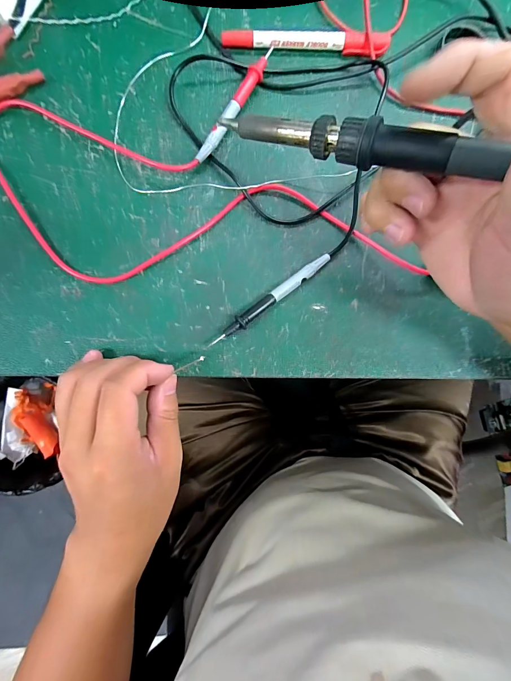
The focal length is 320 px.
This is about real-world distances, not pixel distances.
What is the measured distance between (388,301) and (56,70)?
1.056ft

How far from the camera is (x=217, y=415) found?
0.454m

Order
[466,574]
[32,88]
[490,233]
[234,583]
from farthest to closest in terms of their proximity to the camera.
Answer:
[234,583] → [32,88] → [466,574] → [490,233]

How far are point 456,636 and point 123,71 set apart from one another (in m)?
0.456

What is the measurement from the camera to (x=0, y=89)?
0.240m

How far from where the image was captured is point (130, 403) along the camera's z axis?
0.188 meters

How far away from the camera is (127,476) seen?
179mm

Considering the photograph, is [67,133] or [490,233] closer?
[490,233]

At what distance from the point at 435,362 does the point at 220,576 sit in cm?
28.2

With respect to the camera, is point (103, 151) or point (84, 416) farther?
point (103, 151)

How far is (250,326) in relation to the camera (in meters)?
0.248

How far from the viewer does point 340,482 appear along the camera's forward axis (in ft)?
1.115

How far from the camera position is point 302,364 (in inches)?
9.85

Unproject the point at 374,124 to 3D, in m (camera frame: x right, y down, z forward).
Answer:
(0.055, -0.099, 0.148)

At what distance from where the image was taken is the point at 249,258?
0.838ft

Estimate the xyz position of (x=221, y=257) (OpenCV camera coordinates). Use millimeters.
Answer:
(-27, -66, 253)

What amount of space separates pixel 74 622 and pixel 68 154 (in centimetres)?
34.1

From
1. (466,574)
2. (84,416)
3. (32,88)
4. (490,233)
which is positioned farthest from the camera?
(32,88)

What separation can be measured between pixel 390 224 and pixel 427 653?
0.248 metres

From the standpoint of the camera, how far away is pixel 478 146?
0.136 metres

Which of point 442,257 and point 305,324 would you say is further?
point 305,324

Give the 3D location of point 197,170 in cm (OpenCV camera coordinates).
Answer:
(-4.6, -13.6, 25.6)

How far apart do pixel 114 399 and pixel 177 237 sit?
0.440ft
